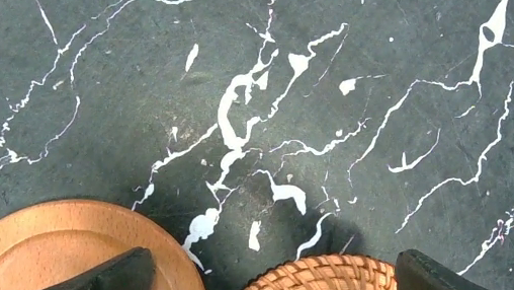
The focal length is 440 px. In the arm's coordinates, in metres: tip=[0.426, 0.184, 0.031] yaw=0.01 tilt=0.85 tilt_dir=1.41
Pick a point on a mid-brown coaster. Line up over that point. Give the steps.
Mid-brown coaster: at (62, 236)
Going straight down, the gripper lands at: (263, 250)
Error right in the image ≈ -0.068 m
Error up in the image ≈ 0.009 m
Image right, in the arm's axes = (cos(yaw), sin(yaw)) = (cos(0.01), sin(0.01)) = (1.000, 0.010)
Image up, in the arm's axes = (-sin(yaw), cos(yaw)) = (-0.010, 1.000)
Move = error right * image right + error up * image up = -0.068 * (1.000, 0.010) + 0.009 * (-0.010, 1.000) = (-0.068, 0.008) m
Target = tip + move = (0.426, 0.184) + (-0.068, 0.008) = (0.358, 0.192) m
Length of the move = sqrt((-0.068)^2 + 0.008^2) = 0.068 m
Already lined up (within 0.02 m)? 0.068 >= 0.02, so no
